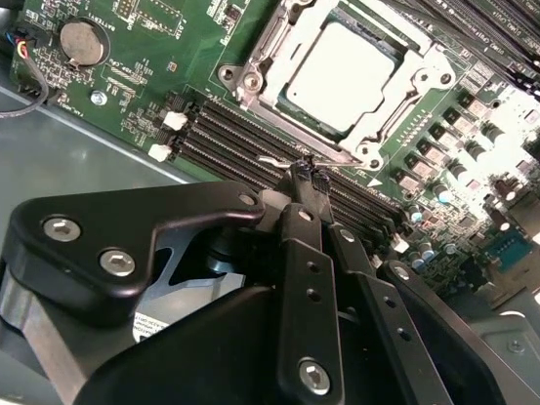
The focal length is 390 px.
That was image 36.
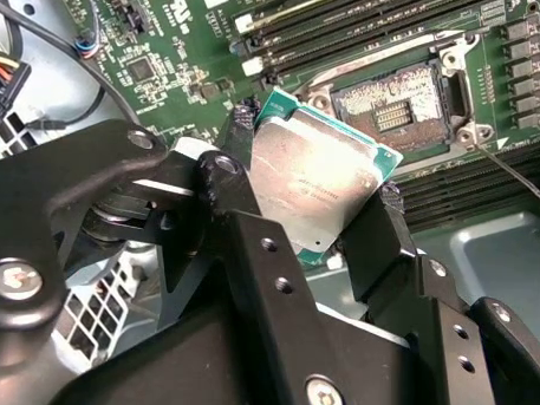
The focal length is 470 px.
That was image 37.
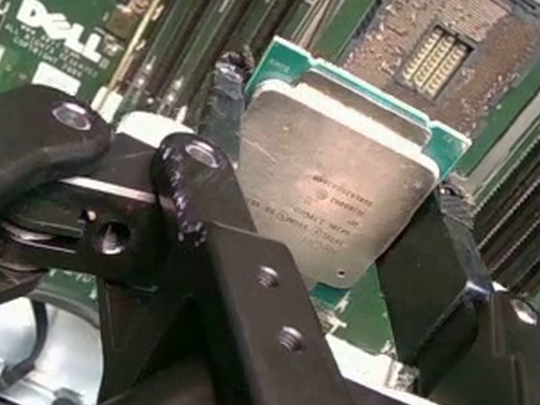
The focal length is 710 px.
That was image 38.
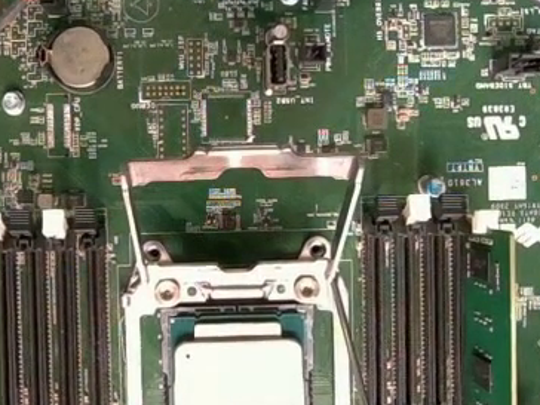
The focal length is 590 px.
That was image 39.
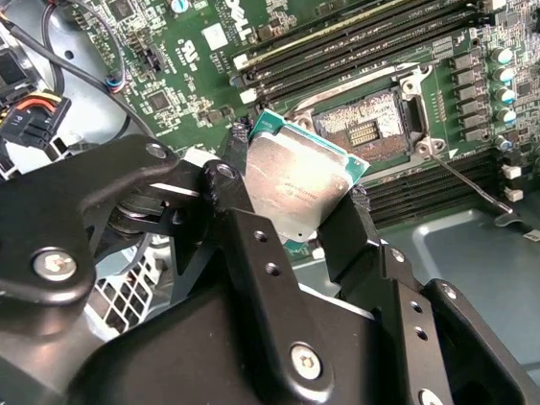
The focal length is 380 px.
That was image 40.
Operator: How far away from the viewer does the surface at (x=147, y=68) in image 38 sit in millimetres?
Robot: roughly 213 millimeters
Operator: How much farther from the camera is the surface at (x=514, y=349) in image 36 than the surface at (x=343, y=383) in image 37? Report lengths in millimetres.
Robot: 131 millimeters
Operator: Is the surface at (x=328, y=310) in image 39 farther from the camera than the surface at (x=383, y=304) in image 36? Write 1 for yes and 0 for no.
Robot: 1
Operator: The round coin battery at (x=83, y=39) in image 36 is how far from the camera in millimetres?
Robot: roughly 183 millimeters
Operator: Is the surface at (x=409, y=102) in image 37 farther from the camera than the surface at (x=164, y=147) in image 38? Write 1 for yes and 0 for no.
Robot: 1
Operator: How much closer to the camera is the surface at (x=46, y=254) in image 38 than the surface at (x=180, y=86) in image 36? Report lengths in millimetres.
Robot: 97 millimeters
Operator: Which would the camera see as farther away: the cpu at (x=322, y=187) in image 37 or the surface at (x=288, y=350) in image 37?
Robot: the cpu at (x=322, y=187) in image 37
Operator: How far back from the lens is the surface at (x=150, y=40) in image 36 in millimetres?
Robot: roughly 188 millimeters
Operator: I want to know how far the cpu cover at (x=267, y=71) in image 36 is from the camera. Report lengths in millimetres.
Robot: roughly 190 millimeters
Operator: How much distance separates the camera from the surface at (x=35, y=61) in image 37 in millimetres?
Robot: roughly 261 millimeters
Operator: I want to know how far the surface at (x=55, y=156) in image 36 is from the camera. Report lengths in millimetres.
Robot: roughly 217 millimeters
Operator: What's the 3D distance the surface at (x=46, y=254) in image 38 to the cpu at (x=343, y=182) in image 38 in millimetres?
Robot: roughly 64 millimeters
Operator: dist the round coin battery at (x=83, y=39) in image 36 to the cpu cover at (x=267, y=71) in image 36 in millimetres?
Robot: roughly 88 millimeters
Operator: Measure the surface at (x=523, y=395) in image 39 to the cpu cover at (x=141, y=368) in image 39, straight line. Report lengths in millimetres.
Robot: roughly 132 millimeters
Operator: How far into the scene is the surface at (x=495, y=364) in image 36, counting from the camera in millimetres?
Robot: roughly 91 millimeters
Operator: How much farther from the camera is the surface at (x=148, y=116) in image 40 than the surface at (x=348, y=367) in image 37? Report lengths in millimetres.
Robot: 181 millimeters
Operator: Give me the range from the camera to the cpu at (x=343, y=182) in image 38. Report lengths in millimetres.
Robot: roughly 145 millimeters
